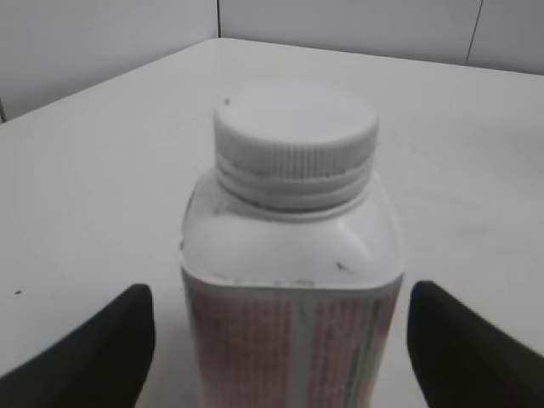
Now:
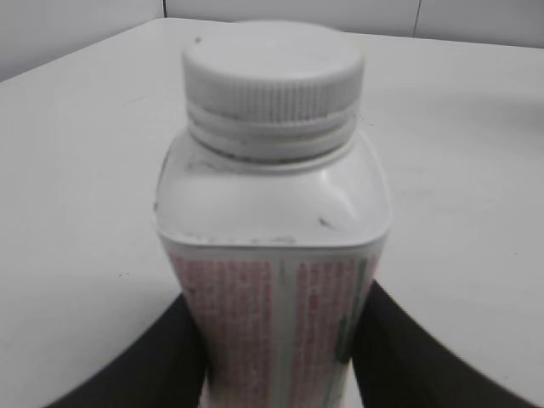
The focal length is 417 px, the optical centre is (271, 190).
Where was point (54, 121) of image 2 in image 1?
[115, 137]
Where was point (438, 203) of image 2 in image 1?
[494, 245]
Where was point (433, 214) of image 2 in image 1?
[490, 256]
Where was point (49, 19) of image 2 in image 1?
[113, 38]
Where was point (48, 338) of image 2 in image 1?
hidden
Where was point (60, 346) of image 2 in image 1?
hidden
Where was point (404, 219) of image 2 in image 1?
[458, 260]
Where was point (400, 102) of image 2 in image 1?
[453, 134]
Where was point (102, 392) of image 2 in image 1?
on the gripper
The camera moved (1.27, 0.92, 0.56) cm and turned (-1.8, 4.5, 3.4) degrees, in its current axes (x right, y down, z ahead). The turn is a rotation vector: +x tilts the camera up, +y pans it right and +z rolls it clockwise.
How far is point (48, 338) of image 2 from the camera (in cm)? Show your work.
In image 1: hidden, so can't triangulate
Depth by eye: about 17.9 cm
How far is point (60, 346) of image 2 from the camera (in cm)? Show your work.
In image 1: hidden, so can't triangulate
Depth by eye: about 17.6 cm
